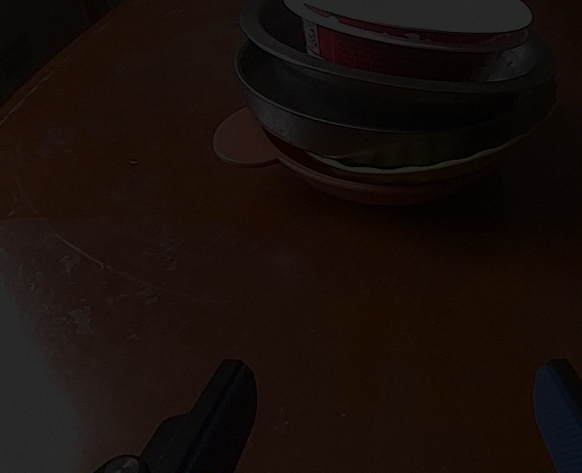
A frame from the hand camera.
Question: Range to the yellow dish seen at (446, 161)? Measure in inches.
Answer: About 7.0 inches

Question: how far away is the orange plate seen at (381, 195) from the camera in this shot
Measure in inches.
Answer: About 7.8 inches

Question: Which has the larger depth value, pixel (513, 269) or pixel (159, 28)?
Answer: Pixel (159, 28)

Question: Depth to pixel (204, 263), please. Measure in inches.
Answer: About 8.4 inches

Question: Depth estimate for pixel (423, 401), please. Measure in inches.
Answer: About 6.4 inches

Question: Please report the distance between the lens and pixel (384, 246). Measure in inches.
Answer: About 8.3 inches

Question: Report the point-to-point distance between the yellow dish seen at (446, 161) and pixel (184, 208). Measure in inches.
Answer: About 4.9 inches

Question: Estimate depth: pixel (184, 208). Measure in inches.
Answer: About 9.4 inches

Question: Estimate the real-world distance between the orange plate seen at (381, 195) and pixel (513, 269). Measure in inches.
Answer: About 2.6 inches

